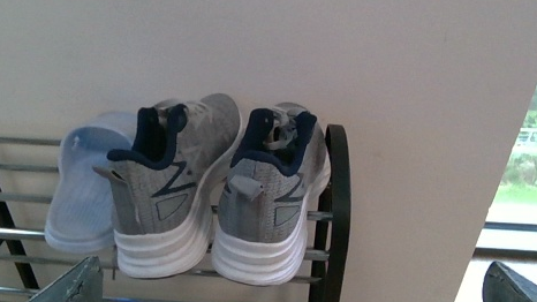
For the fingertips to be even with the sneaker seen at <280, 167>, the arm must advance 22.1 cm.
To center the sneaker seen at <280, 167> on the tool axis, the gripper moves 0.9 cm right and 10.0 cm down.
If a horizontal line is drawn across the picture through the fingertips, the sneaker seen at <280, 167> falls above it.
